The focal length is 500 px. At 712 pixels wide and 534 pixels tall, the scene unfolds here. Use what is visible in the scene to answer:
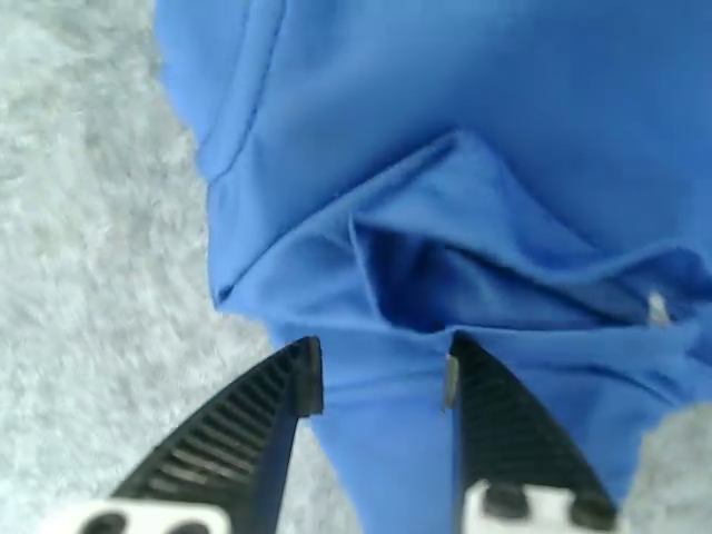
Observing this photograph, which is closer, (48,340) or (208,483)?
(208,483)

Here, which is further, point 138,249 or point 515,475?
point 138,249

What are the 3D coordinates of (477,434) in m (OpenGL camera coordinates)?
(0.023, -0.031, -0.095)

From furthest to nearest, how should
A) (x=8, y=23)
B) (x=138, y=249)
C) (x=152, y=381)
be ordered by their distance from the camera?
(x=152, y=381) → (x=138, y=249) → (x=8, y=23)

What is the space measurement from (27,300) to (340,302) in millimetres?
104

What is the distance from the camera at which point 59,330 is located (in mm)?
166

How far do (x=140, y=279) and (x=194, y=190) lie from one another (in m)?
0.035

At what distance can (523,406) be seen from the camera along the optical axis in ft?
0.339

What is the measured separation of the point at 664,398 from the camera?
0.537 feet

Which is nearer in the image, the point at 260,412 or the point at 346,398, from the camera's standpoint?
the point at 260,412

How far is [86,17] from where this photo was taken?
0.127 meters

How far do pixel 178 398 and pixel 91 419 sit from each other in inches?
1.32

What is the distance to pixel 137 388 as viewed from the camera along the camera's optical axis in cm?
17.7

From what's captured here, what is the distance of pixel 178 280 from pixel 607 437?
0.496 ft

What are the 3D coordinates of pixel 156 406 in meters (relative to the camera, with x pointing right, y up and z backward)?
(-0.071, -0.050, -0.181)

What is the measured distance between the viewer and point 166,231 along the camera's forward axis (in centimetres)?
15.2

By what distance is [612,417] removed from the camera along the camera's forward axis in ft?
0.547

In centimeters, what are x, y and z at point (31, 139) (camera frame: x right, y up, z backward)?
(-8.9, 3.6, -13.9)

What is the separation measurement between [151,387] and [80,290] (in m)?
0.042

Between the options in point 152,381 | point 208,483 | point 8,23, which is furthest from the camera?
point 152,381

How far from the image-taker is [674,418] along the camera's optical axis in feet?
0.629

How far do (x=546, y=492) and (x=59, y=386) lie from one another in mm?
164

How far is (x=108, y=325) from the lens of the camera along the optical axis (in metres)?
0.166
